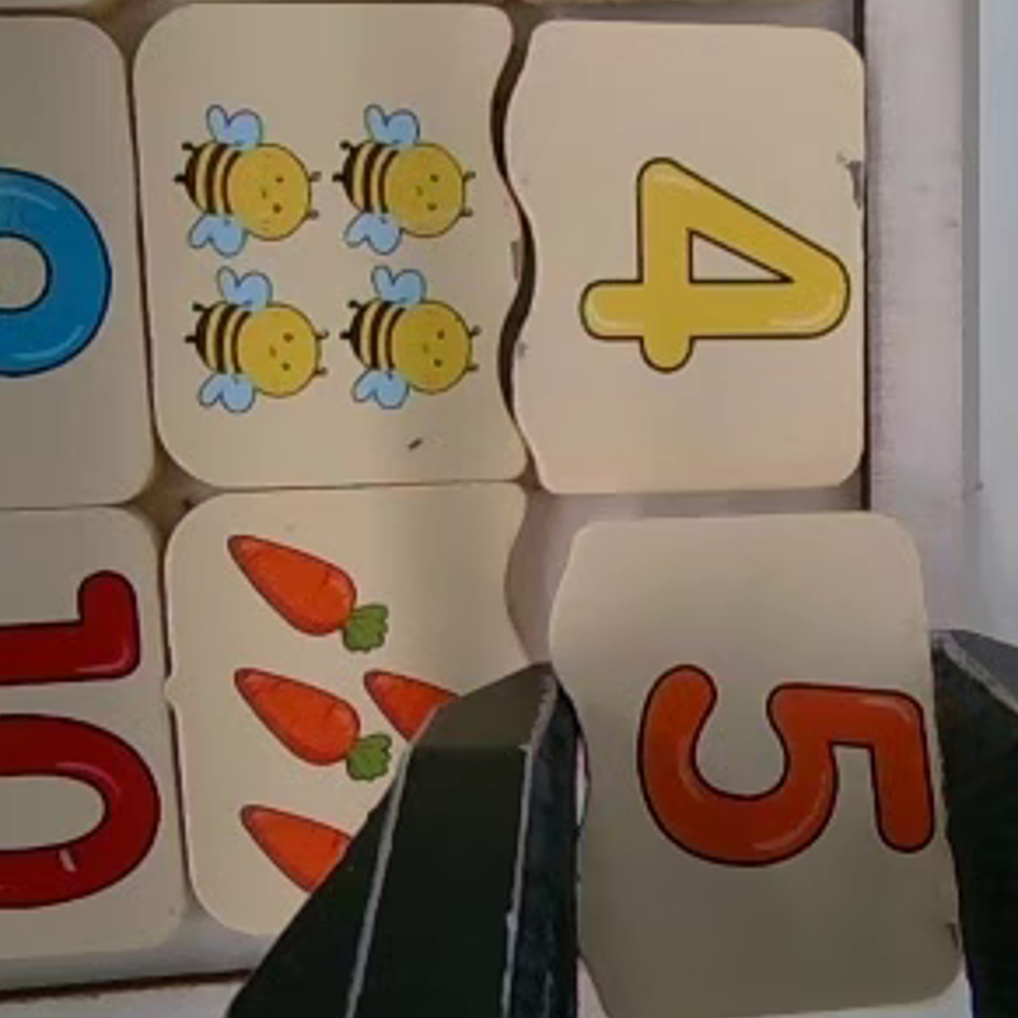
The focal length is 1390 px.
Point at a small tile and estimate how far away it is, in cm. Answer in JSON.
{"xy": [743, 669], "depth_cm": 9.6}
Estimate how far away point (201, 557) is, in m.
0.106
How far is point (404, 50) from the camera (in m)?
0.102
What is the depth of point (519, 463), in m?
0.108
